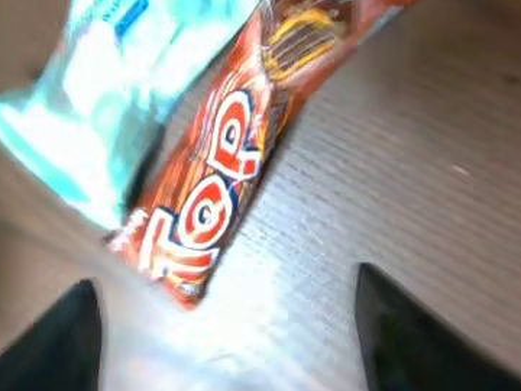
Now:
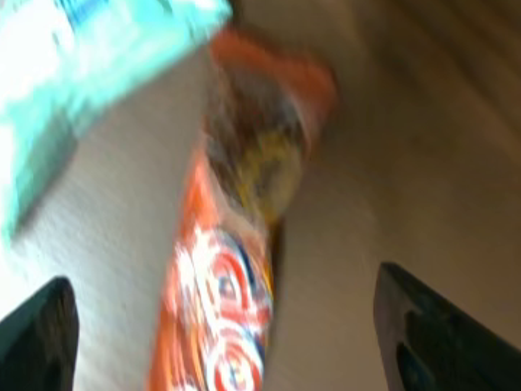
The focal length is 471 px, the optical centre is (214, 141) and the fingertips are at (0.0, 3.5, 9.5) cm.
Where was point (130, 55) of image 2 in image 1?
[173, 46]
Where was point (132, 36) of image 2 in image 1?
[171, 31]
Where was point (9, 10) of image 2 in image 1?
[78, 33]
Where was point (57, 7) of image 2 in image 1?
[105, 21]
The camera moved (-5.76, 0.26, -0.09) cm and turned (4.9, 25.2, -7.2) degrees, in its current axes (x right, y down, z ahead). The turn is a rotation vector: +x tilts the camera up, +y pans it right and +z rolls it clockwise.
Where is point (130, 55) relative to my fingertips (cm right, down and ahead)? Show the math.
Match in image 1: (173, 46)
Lens distortion: small
Corrected for the turn = (173, 46) rotated by (-4.9, -25.2, 7.2) degrees = (-44, 58)
Parallax in x = -44 - 130 = -174 px
Pixels from centre = -44 - 214 = -258 px
Depth = (focal length * move right - pixels from centre * move ahead) / parallax = (471 * (-5.76) - (-258) * (-0.09)) / (-174) = (-2712.96 - 23.22) / (-174) = -2736.18 / (-174) = 15.7 cm
Right of the camera = (x - centre x) * depth / focal length = (130 - 214) * 15.7 / 471 = -2.8 cm
Down from the camera = (y - centre y) * depth / focal length = (55 - 141) * 15.7 / 471 = -2.9 cm
Offset = (right, down, depth) - fingertips = (-2.8, -2.9, 15.7) - (0.0, 3.5, 9.5) = (-2.8, -6.4, 6.2) cm
Between the fingers? no
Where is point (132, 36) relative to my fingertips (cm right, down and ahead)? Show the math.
Match in image 1: (171, 31)
Lens distortion: small
Corrected for the turn = (171, 31) rotated by (-4.9, -25.2, 7.2) degrees = (-44, 41)
Parallax in x = -44 - 132 = -176 px
Pixels from centre = -44 - 214 = -258 px
Depth = (focal length * move right - pixels from centre * move ahead) / parallax = (471 * (-5.76) - (-258) * (-0.09)) / (-176) = (-2712.96 - 23.22) / (-176) = -2736.18 / (-176) = 15.5 cm
Right of the camera = (x - centre x) * depth / focal length = (132 - 214) * 15.5 / 471 = -2.7 cm
Down from the camera = (y - centre y) * depth / focal length = (36 - 141) * 15.5 / 471 = -3.5 cm
Offset = (right, down, depth) - fingertips = (-2.7, -3.5, 15.5) - (0.0, 3.5, 9.5) = (-2.7, -7.0, 6.0) cm
Between the fingers? no
